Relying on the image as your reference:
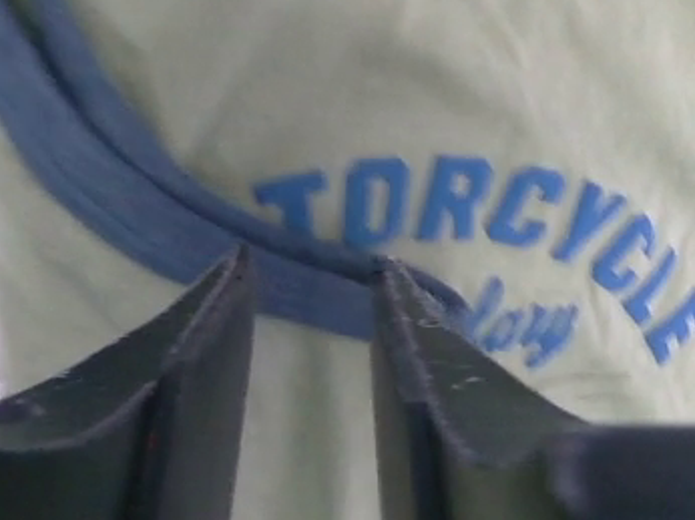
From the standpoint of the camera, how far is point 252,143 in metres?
0.200

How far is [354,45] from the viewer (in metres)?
0.203

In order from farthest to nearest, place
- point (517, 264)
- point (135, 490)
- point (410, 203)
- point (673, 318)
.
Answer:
point (673, 318)
point (517, 264)
point (410, 203)
point (135, 490)

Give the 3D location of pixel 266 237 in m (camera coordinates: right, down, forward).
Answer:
(-0.021, -0.006, 0.201)

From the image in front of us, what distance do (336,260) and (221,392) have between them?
104 millimetres

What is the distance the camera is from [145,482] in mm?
72

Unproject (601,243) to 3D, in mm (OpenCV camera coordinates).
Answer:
(83, -6, 257)

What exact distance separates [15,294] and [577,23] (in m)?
0.173

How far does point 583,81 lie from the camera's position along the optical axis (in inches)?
9.32

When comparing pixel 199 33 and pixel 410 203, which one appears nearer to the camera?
pixel 199 33

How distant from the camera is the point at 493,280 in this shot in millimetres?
243

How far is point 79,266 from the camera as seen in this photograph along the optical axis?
0.626 ft

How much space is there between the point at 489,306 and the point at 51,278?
0.419 ft

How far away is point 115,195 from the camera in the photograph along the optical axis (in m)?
0.186

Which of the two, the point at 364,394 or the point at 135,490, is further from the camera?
the point at 364,394

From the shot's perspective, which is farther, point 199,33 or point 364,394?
point 364,394

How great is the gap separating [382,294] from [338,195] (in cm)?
9.1

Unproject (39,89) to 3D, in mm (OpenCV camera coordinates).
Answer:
(-69, -38, 172)

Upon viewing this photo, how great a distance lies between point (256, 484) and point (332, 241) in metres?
0.071

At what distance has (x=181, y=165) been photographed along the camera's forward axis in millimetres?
194

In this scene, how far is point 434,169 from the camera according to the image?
22.3 centimetres

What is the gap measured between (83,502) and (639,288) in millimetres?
243

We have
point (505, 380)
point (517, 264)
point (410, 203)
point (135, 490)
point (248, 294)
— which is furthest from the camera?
point (517, 264)
